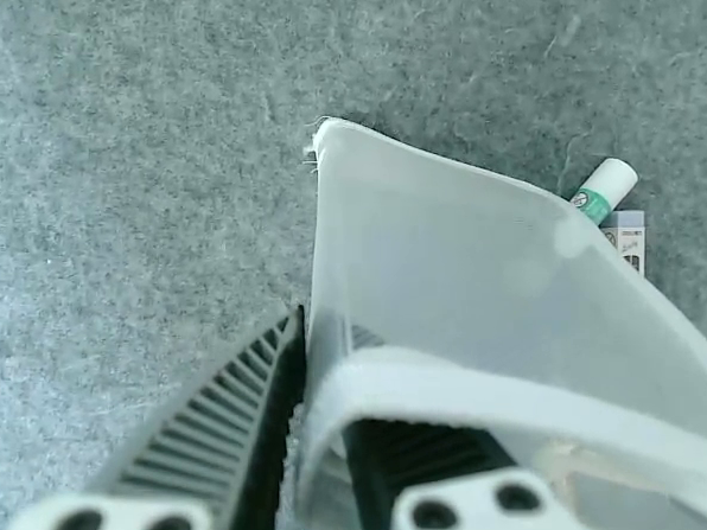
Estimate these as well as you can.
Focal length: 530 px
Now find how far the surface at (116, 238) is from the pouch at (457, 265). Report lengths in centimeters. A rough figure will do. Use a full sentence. Taking depth into account, the pouch at (457, 265) and the surface at (116, 238) are 17 cm apart.
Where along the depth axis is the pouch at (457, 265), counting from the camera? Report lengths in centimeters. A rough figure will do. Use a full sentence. The depth of the pouch at (457, 265) is 24 cm.
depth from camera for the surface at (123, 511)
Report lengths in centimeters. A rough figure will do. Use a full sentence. The depth of the surface at (123, 511) is 7 cm.
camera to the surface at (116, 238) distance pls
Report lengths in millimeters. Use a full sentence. In this image, the depth of the surface at (116, 238) is roughly 281 mm.
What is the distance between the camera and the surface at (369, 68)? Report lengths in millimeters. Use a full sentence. The range from the camera to the surface at (369, 68) is 288 mm.
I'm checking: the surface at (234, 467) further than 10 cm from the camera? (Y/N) N
